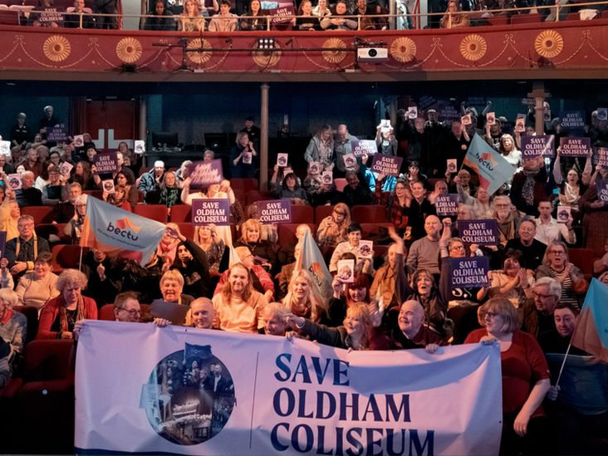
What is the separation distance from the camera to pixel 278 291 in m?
11.1

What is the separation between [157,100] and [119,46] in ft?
15.3

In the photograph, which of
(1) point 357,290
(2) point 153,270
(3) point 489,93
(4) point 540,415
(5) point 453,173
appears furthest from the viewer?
(3) point 489,93

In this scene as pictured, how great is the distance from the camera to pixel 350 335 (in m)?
7.63

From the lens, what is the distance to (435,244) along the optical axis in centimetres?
1173

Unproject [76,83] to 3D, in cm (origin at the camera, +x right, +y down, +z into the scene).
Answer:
(-415, -263, 1895)

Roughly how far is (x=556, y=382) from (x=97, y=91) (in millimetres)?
13682

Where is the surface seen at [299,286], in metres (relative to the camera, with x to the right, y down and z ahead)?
(-0.04, 0.49, 8.68)

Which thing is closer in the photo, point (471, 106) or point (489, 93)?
point (489, 93)

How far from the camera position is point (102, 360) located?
7.52 m

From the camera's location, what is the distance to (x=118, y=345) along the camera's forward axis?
753cm

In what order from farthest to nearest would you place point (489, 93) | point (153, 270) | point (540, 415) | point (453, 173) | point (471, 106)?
point (471, 106) > point (489, 93) > point (453, 173) > point (153, 270) > point (540, 415)

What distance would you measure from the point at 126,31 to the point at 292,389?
40.0 ft

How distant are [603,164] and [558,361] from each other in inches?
257

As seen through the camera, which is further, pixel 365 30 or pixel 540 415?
pixel 365 30

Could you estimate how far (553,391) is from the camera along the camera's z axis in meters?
7.36

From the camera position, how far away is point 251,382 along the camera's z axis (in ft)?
24.2

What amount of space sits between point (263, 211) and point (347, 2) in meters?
8.27

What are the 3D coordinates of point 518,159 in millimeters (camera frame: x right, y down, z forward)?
(3335, -1058, 16191)

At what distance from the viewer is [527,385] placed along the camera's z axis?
7.34 m

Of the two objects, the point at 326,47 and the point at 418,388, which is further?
the point at 326,47

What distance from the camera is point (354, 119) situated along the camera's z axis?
23.0m

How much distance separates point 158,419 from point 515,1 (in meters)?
13.5
